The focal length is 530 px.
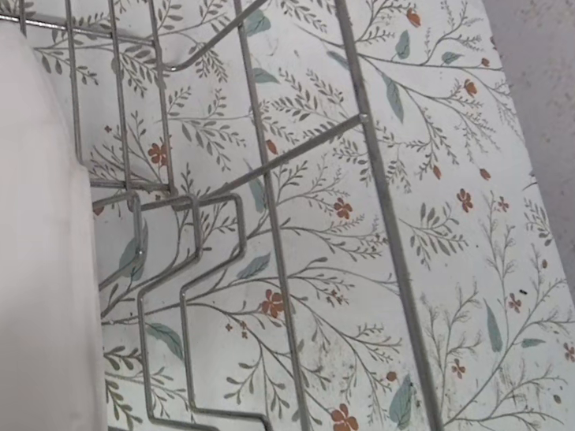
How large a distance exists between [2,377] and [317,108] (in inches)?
13.53

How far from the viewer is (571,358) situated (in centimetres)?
49.7

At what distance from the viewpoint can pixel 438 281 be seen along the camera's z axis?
1.399ft

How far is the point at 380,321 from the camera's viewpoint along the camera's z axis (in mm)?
379

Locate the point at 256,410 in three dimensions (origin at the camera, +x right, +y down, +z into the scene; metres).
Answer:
(-0.019, 0.100, 0.298)

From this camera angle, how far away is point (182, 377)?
273mm

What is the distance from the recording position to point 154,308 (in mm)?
272

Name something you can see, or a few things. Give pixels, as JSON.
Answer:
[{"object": "upright plate", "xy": [35, 328]}]

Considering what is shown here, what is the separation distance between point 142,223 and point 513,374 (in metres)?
0.300

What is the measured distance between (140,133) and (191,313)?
0.100 meters

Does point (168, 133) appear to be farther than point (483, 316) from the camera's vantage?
No

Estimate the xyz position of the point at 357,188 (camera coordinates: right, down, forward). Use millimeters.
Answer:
(42, -17, 401)

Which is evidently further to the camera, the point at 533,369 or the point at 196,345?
the point at 533,369

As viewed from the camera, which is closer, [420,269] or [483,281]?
[420,269]

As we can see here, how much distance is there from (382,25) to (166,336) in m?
0.315

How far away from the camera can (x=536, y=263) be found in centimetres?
50.8

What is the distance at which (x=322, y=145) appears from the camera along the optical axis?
0.391 meters

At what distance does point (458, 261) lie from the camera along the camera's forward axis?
44.7 centimetres
